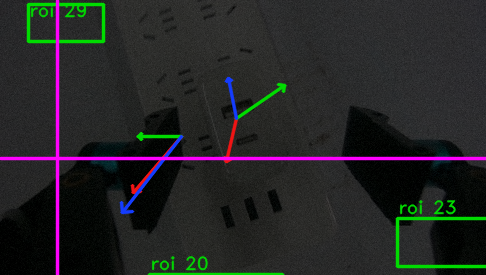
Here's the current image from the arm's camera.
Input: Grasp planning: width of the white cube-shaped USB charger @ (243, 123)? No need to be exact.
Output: It measures about 0.04 metres.
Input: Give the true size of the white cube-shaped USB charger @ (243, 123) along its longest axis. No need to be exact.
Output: That's around 0.07 metres.
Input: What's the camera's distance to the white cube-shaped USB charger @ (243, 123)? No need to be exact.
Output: 0.14 metres from the camera.
